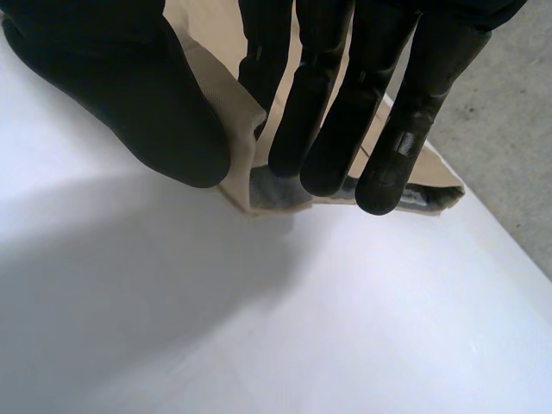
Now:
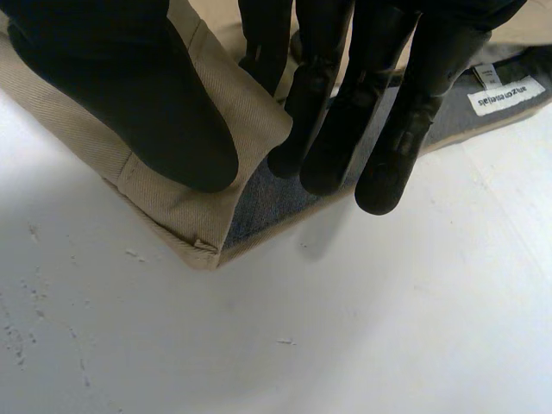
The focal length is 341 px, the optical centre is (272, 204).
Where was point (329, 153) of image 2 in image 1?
moved
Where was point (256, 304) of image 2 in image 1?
out of view
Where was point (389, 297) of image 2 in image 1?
out of view
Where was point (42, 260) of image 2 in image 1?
out of view
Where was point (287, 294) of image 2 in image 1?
out of view
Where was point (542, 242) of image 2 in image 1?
out of view
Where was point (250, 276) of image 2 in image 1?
out of view
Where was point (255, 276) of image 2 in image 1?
out of view
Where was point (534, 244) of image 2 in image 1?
out of view
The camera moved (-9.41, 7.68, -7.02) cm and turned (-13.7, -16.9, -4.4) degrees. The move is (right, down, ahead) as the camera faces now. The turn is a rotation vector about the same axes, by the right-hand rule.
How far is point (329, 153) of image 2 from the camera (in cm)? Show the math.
Same point in image 1: it moved, so can't triangulate
Depth ≈ 12.1 cm
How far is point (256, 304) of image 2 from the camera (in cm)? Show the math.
Same point in image 1: out of view, so can't triangulate
Depth ≈ 13.2 cm
